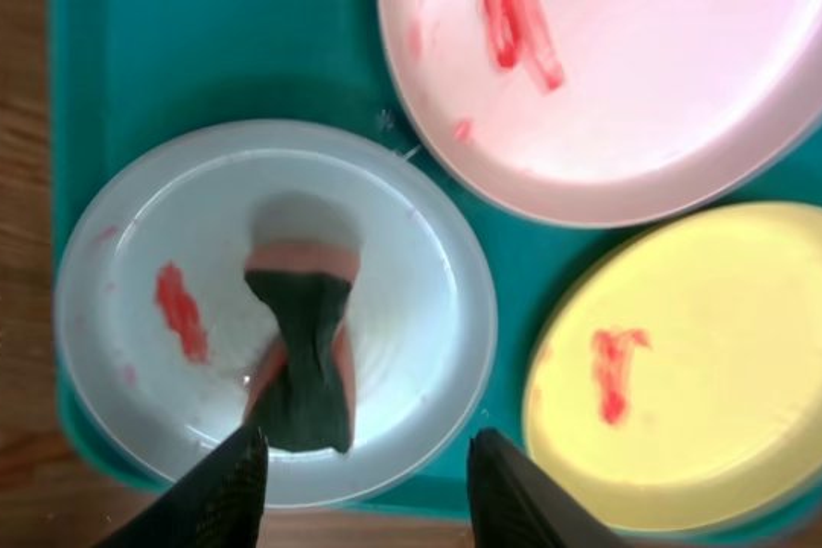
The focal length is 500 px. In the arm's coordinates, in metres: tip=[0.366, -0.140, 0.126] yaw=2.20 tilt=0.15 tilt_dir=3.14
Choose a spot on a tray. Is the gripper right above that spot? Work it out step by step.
Tray: at (172, 67)
Going straight down, the gripper lands at: (343, 273)
Gap right in the picture ≈ -0.065 m
Gap up in the picture ≈ 0.076 m
Picture right, in the arm's axes = (cos(yaw), sin(yaw)) = (cos(2.20), sin(2.20)) = (-0.589, 0.808)
Picture up, in the arm's axes = (-sin(yaw), cos(yaw)) = (-0.808, -0.589)
Move = gap right * picture right + gap up * picture up = -0.065 * (-0.589, 0.808) + 0.076 * (-0.808, -0.589) = (-0.023, -0.097) m
Target = tip + move = (0.366, -0.140) + (-0.023, -0.097) = (0.343, -0.237) m
Distance to move = sqrt((-0.023)^2 + (-0.097)^2) = 0.100 m
Lined up (within 0.02 m)? 0.100 >= 0.02, so no
